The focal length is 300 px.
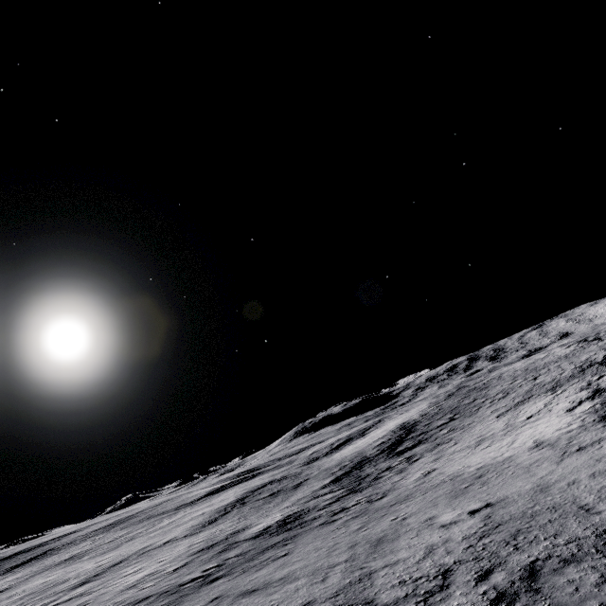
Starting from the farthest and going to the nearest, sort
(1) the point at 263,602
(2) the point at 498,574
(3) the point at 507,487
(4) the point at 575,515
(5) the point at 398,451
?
1. (5) the point at 398,451
2. (3) the point at 507,487
3. (1) the point at 263,602
4. (4) the point at 575,515
5. (2) the point at 498,574

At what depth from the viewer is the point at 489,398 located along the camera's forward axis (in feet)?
108

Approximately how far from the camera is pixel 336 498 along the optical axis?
816 inches

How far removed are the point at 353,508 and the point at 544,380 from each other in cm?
2503

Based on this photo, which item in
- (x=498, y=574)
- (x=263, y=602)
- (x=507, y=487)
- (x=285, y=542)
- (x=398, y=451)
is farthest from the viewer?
(x=398, y=451)

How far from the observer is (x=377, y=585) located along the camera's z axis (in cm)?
874

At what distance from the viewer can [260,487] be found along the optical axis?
3669cm

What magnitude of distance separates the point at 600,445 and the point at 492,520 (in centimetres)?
668

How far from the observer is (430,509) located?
12.9 m

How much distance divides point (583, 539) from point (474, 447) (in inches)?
546

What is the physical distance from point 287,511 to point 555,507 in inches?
679

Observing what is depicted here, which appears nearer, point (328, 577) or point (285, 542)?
point (328, 577)

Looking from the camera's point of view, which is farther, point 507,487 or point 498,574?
point 507,487

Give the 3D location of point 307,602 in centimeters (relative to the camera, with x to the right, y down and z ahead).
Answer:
(13, 896, 905)

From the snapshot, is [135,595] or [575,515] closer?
[575,515]

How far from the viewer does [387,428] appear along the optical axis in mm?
42656

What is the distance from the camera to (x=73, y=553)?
40062 millimetres

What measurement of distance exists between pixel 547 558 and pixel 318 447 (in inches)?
2180

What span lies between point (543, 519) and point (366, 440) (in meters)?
33.8

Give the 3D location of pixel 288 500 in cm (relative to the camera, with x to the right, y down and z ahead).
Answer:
(-123, 1651, 2534)

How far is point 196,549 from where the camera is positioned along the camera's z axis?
19234 millimetres

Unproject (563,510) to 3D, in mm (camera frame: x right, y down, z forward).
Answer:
(7843, 6248, 9109)

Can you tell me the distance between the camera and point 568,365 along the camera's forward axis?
104 ft
